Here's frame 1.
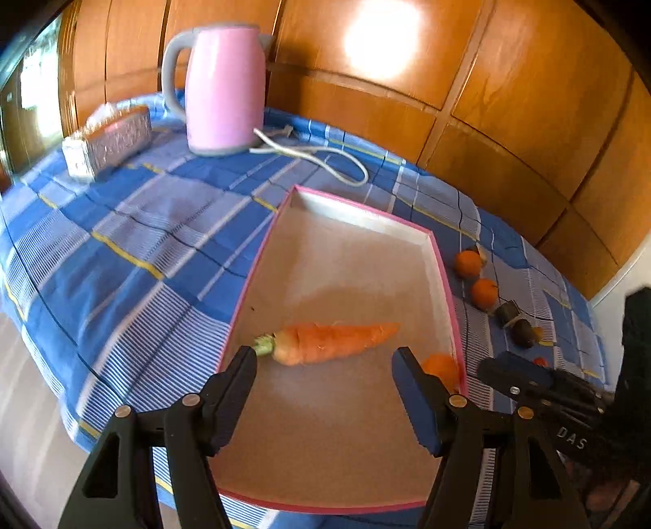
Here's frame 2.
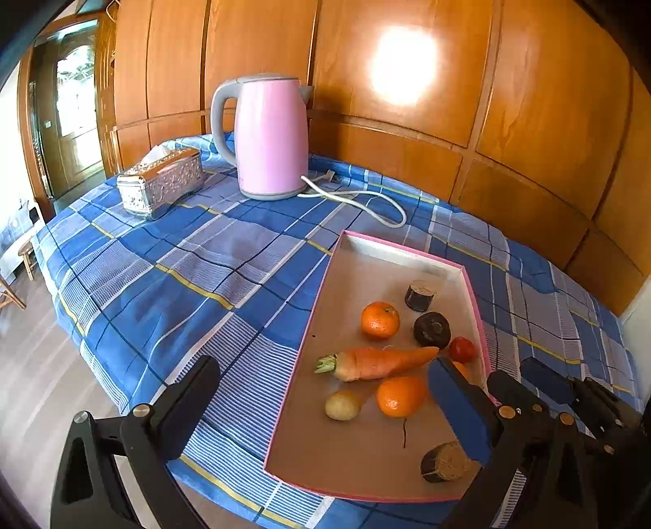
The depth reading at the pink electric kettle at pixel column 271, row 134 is 372 mm.
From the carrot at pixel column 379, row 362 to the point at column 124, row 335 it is 271 mm.
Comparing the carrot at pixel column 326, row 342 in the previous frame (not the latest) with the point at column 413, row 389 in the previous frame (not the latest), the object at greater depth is the carrot at pixel column 326, row 342 in the previous frame (not the latest).
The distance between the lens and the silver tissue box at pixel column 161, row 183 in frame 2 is 374 mm.
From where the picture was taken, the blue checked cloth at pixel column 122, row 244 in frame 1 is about 210 mm away.
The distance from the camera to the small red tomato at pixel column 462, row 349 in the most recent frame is 227 mm.
